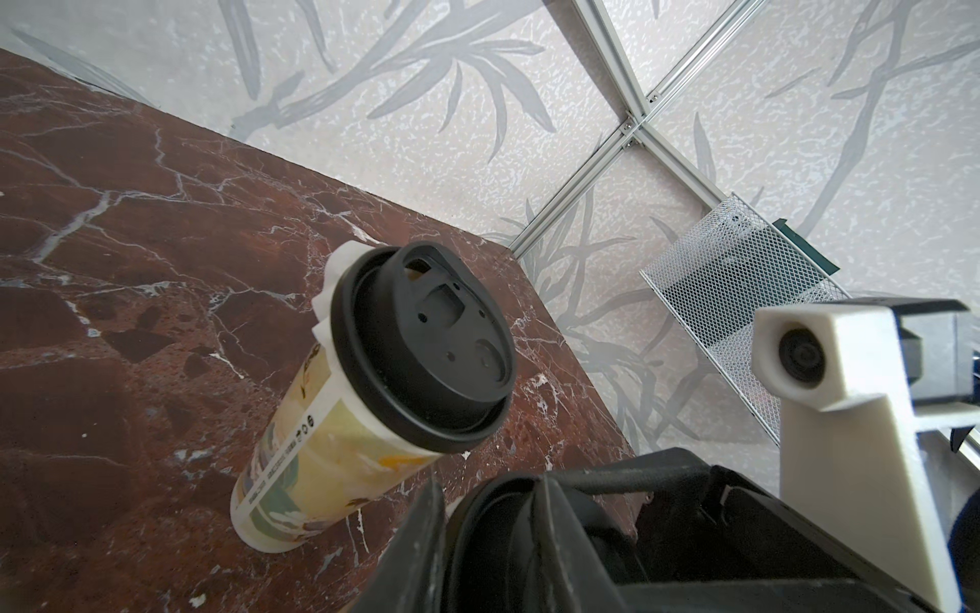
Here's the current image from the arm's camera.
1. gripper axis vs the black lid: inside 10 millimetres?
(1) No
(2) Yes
1
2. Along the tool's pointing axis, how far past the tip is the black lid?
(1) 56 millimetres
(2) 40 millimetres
2
